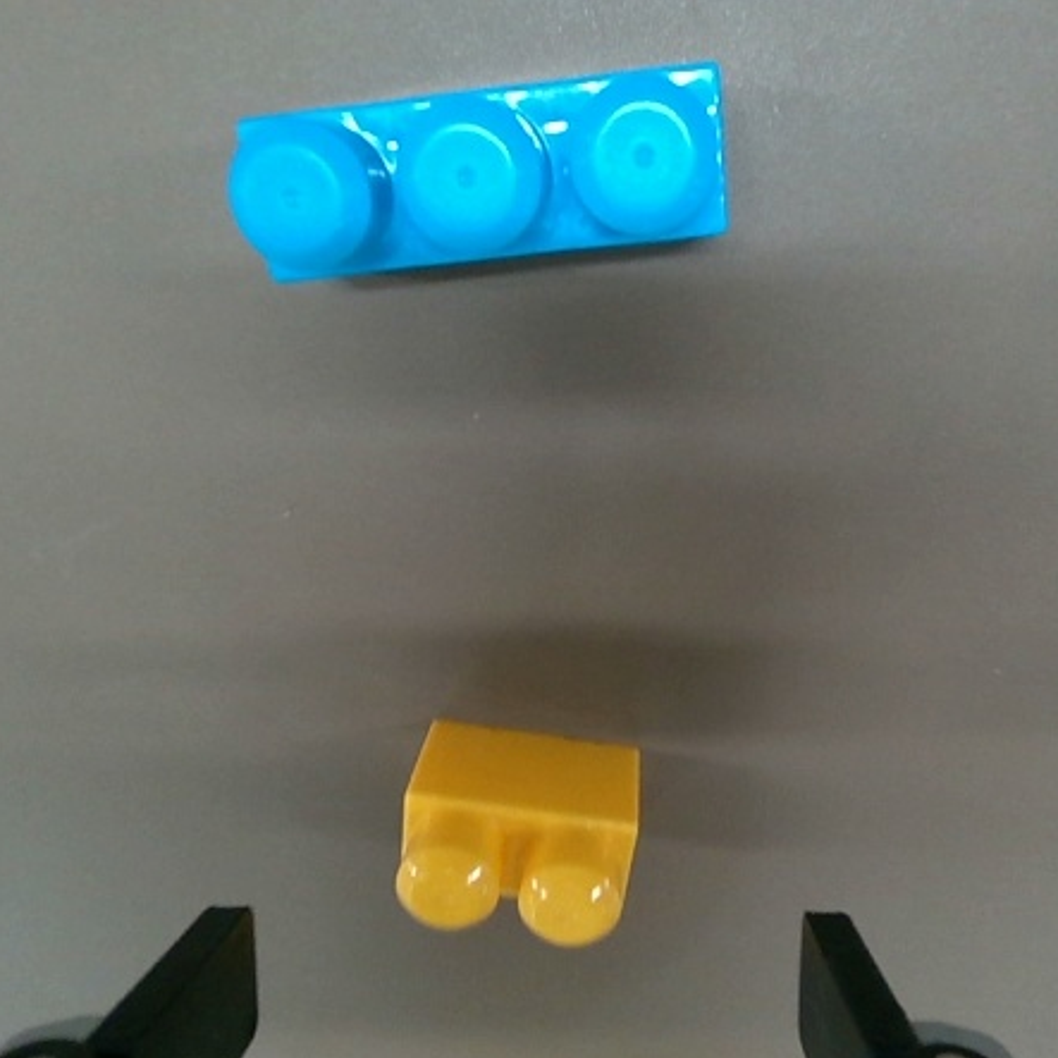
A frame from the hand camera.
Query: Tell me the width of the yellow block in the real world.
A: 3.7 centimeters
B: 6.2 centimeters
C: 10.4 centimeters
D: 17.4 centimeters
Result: B
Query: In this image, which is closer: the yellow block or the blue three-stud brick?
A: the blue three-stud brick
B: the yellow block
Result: A
